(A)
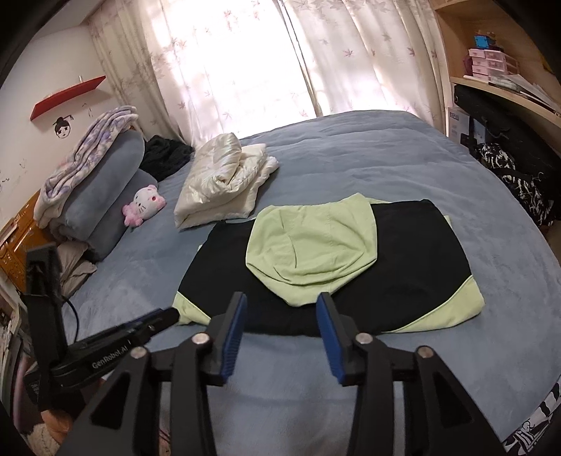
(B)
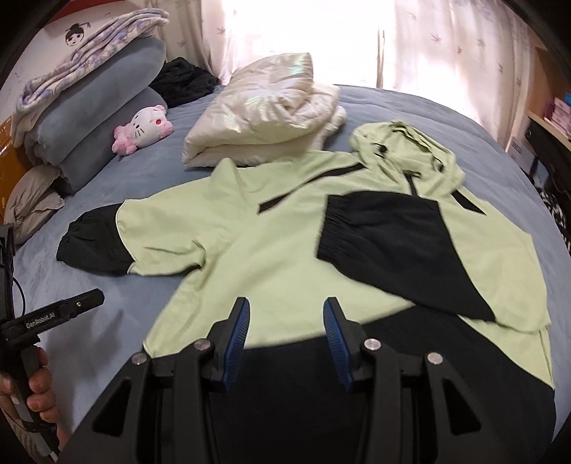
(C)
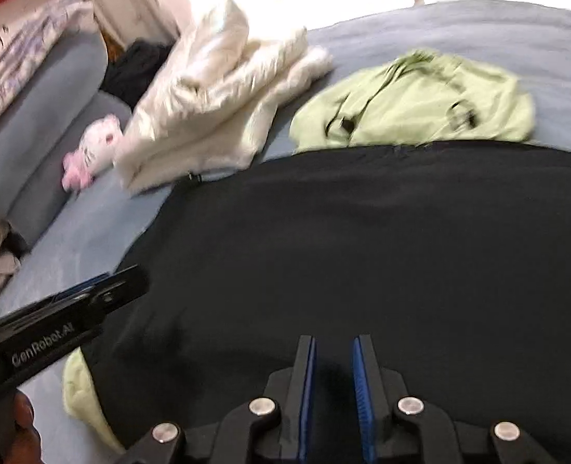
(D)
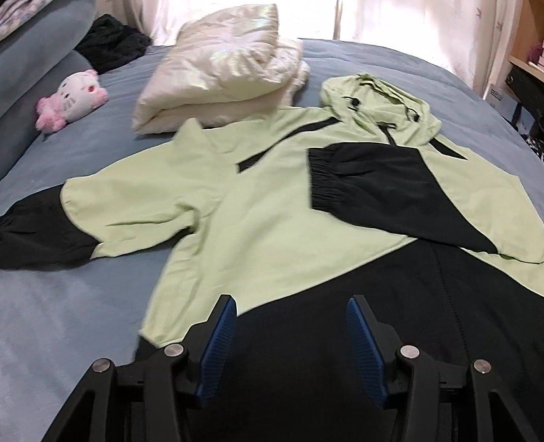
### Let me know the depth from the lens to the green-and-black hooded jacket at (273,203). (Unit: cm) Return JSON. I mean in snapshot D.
{"value_cm": 27.2}

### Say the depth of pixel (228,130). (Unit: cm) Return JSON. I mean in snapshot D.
{"value_cm": 37.6}

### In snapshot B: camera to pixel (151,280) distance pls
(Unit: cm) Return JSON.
{"value_cm": 23.7}

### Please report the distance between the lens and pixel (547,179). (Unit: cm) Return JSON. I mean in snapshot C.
{"value_cm": 16.8}

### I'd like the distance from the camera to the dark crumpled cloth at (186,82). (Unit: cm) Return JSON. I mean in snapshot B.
{"value_cm": 86.3}

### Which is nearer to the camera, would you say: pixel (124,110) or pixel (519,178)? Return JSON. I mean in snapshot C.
{"value": "pixel (519,178)"}

